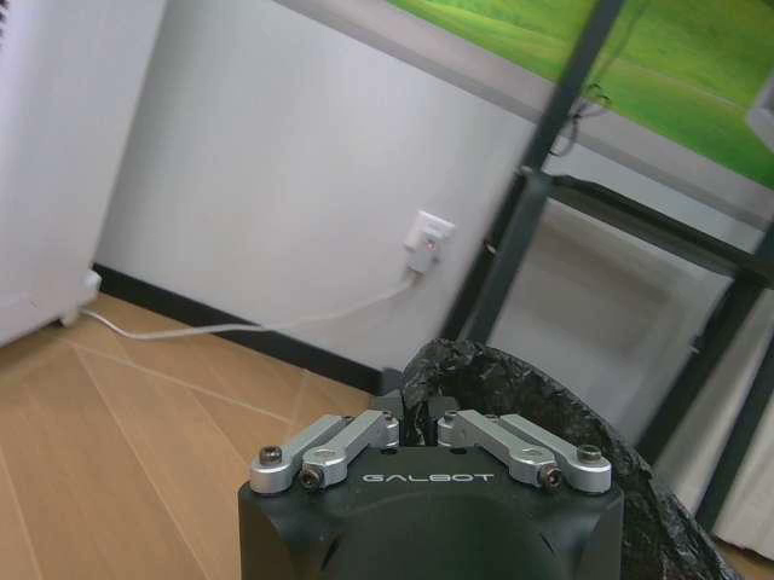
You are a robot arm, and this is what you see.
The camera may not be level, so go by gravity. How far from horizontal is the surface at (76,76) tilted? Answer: approx. 90 degrees
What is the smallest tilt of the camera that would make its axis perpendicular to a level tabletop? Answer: approx. 77 degrees
